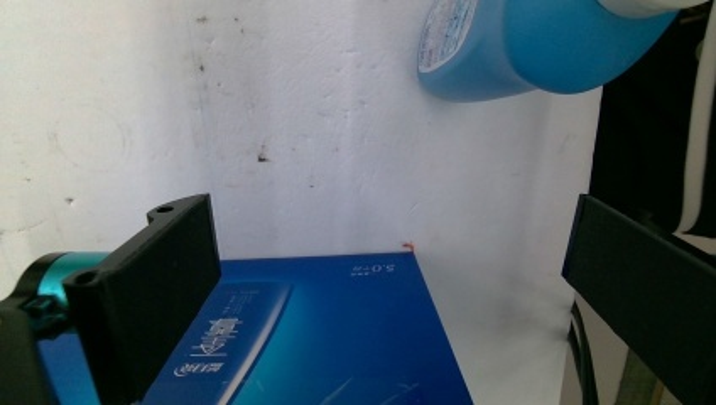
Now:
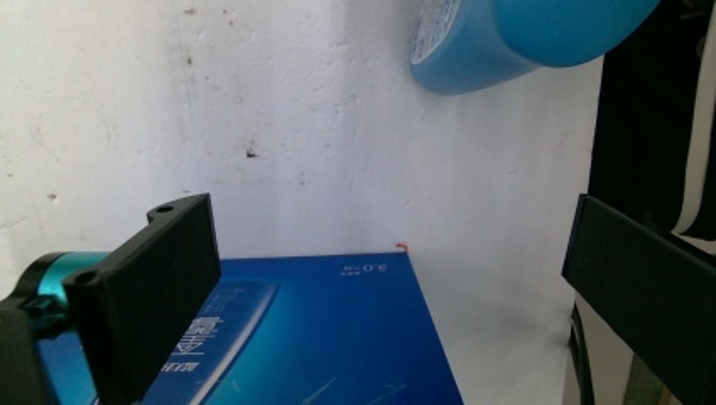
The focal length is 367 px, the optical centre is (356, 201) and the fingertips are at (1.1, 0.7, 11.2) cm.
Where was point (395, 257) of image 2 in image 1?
[402, 257]
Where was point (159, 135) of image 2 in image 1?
[172, 141]
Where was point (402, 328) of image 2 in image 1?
[413, 328]
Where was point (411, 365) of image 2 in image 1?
[422, 364]
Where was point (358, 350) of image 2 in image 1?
[372, 350]
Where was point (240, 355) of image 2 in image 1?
[261, 355]
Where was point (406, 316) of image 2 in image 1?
[415, 317]
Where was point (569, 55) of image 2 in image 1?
[571, 84]
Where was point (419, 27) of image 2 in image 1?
[427, 37]
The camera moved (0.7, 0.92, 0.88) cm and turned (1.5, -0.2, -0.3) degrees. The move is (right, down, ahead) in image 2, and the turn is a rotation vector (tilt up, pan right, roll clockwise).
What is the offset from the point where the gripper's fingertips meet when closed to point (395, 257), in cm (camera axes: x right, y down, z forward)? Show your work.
In image 1: (402, 257)
Lens distortion: small
With the camera's turn undone = (402, 257) rotated by (-1.5, 0.2, 0.3) degrees = (403, 267)
Parallax in y = 267 - 257 = 10 px
Pixels from centre = 267 - 201 = 66 px
Depth = (focal length * move down - pixels from centre * move ahead) / parallax = (367 * 0.92 - 66 * 0.88) / 10 = (337.64 - 58.08) / 10 = 279.56 / 10 = 28.0 cm
Right of the camera = (x - centre x) * depth / focal length = (395 - 356) * 28.0 / 367 = 3.0 cm
Down from the camera = (y - centre y) * depth / focal length = (257 - 201) * 28.0 / 367 = 4.3 cm
From the fingertips = (right, down, depth) - fingertips = (3.0, 4.3, 28.0) - (1.1, 0.7, 11.2) = (1.9, 3.6, 16.8) cm
Would closing now pinch that exact spot? no
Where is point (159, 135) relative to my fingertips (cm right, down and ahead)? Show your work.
In image 1: (172, 141)
Lens distortion: small
With the camera's turn undone = (172, 141) rotated by (-1.5, 0.2, 0.3) degrees = (175, 150)
Parallax in x = 175 - 159 = 16 px
Pixels from centre = 175 - 356 = -181 px
Depth = (focal length * move right - pixels from centre * move ahead) / parallax = (367 * 0.7 - (-181) * 0.88) / 16 = (256.9 - (-159.28)) / 16 = 416.18 / 16 = 26.0 cm
Right of the camera = (x - centre x) * depth / focal length = (159 - 356) * 26.0 / 367 = -14.0 cm
Down from the camera = (y - centre y) * depth / focal length = (135 - 201) * 26.0 / 367 = -4.7 cm
From the fingertips = (right, down, depth) - fingertips = (-14.0, -4.7, 26.0) - (1.1, 0.7, 11.2) = (-15.1, -5.4, 14.8) cm
Would closing now pinch that exact spot? no
